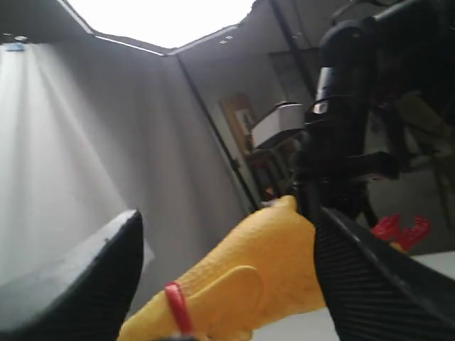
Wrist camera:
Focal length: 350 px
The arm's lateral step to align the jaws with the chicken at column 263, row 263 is 0.023 m to the right.
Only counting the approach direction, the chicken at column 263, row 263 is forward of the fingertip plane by 0.092 m.
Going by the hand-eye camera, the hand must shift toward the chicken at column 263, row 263 down.
